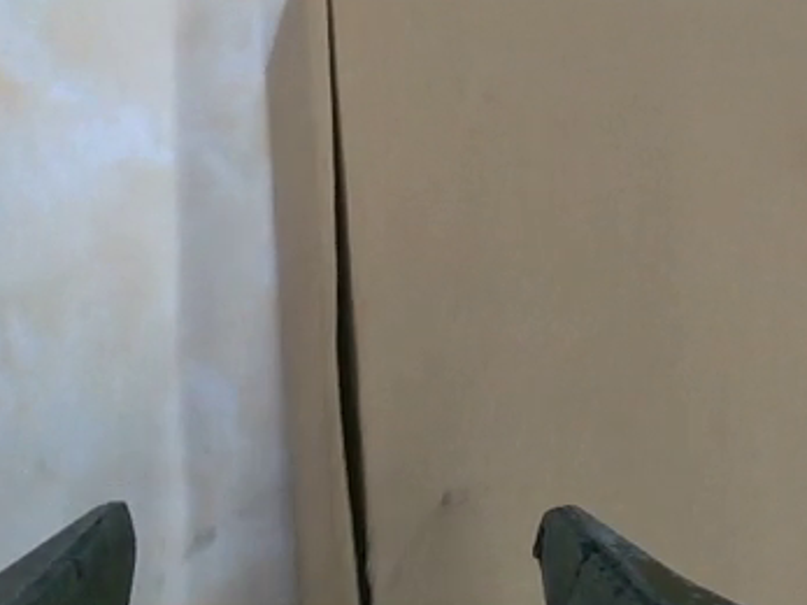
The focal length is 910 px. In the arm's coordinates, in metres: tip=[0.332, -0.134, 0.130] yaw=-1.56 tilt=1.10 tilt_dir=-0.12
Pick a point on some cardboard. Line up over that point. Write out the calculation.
Cardboard: pixel (668, 254)
Where the gripper would land: (254, 562)
Offset right in the picture ≈ 0.096 m
Offset up in the picture ≈ 0.075 m
Picture right, in the arm's axes = (cos(yaw), sin(yaw)) = (cos(-1.56), sin(-1.56)) = (0.011, -1.000)
Picture up, in the arm's axes = (-sin(yaw), cos(yaw)) = (1.000, 0.011)
Move = offset right × picture right + offset up × picture up = 0.096 × (0.011, -1.000) + 0.075 × (1.000, 0.011) = (0.076, -0.095) m
Goal = tip + move = (0.332, -0.134) + (0.076, -0.095) = (0.408, -0.229) m
Distance to move = √(0.076² + (-0.095)²) = 0.122 m
Already lined up (within 0.02 m)? 0.122 ≥ 0.02, so no
